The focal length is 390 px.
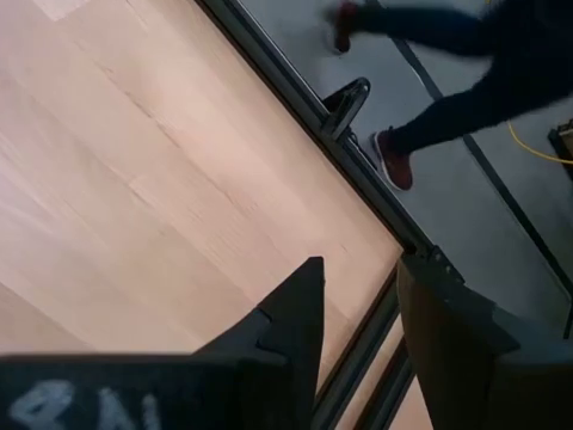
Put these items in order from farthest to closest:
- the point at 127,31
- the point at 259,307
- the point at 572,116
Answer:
the point at 572,116 > the point at 127,31 > the point at 259,307

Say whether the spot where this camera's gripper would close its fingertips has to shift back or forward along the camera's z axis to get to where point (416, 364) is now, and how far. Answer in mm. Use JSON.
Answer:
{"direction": "back", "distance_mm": 23}

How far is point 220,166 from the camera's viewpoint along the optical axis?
320 mm

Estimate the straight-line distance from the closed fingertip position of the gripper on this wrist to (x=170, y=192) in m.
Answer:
0.222

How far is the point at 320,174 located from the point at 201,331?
0.171 metres

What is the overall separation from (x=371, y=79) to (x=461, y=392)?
5.422 feet

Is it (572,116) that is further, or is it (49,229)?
(572,116)

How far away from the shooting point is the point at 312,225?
35.4 centimetres

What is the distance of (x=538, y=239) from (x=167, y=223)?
90.77 inches

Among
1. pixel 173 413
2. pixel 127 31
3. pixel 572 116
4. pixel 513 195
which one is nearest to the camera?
pixel 173 413

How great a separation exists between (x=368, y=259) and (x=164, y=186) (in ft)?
0.660

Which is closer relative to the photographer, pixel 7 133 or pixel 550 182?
pixel 7 133

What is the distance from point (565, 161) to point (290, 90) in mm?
2546

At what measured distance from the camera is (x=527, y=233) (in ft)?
6.572

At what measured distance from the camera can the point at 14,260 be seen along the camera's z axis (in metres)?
0.252

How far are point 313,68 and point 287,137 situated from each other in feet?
3.908

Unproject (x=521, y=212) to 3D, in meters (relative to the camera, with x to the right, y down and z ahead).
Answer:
(1.269, -0.016, 1.987)

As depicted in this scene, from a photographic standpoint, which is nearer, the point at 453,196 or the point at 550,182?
the point at 453,196

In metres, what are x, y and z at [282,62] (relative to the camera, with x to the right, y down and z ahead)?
(-0.003, -0.132, 0.336)

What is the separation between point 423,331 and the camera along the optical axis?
8.0cm

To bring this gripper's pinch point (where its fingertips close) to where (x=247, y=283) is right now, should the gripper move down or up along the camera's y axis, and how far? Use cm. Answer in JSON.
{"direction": "down", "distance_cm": 3.8}

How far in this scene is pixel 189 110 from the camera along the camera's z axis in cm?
31.3

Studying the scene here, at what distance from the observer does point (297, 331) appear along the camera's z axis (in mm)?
71

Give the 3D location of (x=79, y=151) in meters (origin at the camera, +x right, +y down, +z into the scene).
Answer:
(-0.140, -0.043, 0.275)

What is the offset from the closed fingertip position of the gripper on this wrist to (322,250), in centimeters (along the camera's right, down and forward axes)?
(1.4, 1.4, 24.9)

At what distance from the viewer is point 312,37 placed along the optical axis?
1451 mm

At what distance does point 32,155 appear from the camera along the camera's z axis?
26.3cm
